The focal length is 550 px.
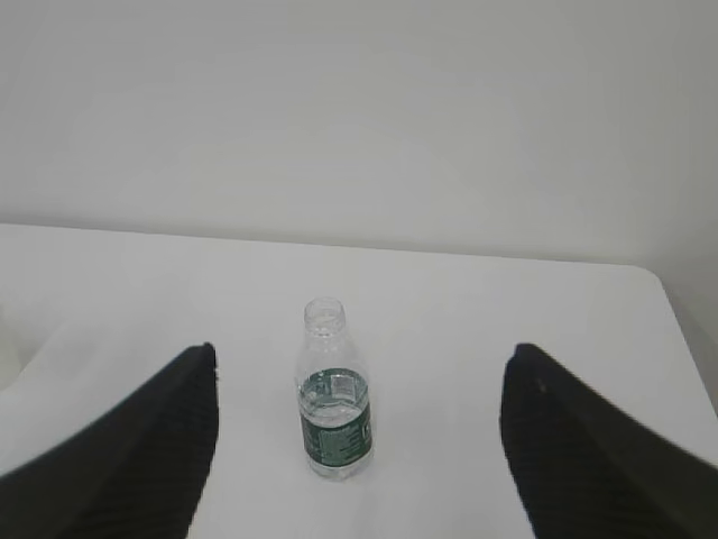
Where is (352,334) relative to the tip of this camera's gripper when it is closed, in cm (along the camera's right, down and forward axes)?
(-0.9, 6.9, 49.1)

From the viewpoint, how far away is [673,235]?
2.175 feet

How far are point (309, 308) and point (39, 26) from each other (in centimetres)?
48.6

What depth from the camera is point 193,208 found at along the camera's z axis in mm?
760

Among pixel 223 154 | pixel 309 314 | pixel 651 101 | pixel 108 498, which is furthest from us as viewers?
pixel 223 154

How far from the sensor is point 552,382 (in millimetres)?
98

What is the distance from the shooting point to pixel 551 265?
69.4 cm

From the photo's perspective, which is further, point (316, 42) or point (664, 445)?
point (316, 42)

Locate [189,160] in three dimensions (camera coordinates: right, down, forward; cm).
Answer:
(-22.2, -11.5, 71.0)

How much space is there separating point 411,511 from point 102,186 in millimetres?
585

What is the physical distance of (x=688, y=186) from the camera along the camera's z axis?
2.038ft

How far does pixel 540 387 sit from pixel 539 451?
0.012m

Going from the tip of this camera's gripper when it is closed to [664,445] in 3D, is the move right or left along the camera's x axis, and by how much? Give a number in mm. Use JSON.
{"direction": "right", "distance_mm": 45}

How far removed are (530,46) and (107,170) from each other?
55.1 centimetres

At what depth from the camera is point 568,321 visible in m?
0.617

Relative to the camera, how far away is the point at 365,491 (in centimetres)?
47.1

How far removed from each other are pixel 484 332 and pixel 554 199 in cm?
18.6

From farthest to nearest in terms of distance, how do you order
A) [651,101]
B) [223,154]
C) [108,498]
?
[223,154], [651,101], [108,498]

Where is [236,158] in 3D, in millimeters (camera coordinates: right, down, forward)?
(-159, -115, 697)

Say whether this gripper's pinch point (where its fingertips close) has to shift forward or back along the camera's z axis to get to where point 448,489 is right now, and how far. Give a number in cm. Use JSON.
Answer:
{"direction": "forward", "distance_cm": 34.7}

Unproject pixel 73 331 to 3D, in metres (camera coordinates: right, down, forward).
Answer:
(-0.326, 0.093, 0.628)

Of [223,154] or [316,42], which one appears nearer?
[316,42]

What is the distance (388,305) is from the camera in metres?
0.645

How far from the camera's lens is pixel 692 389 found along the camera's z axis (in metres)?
0.540

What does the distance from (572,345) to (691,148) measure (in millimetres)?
245

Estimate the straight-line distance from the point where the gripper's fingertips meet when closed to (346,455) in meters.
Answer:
0.362

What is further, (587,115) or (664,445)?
(587,115)
